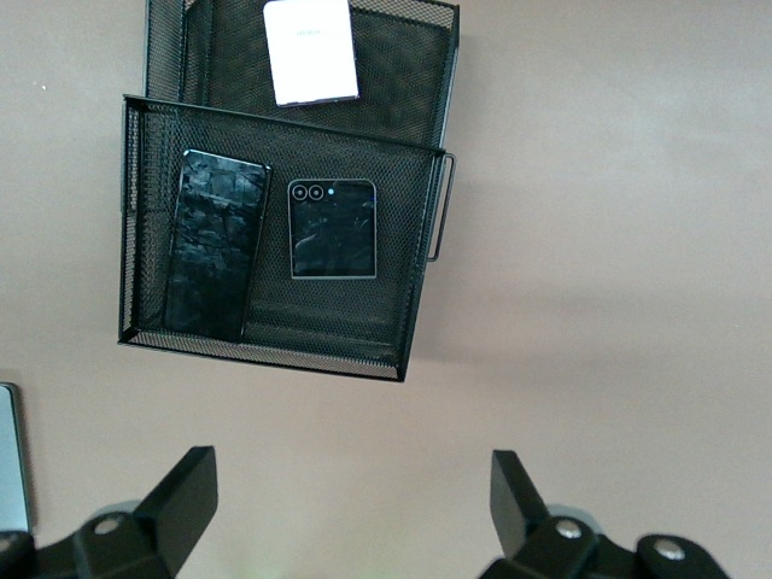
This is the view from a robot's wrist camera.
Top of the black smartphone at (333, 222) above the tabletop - 14.2 centimetres
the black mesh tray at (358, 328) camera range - 51.1 centimetres
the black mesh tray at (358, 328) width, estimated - 25.2 centimetres
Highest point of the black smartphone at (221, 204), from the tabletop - 13.8 centimetres
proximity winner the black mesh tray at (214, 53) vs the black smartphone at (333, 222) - The black smartphone
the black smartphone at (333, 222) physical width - 7.0 centimetres
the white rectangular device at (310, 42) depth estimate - 40.1 centimetres
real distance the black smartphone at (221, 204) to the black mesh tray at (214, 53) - 20.2 centimetres
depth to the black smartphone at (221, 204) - 38.2 centimetres
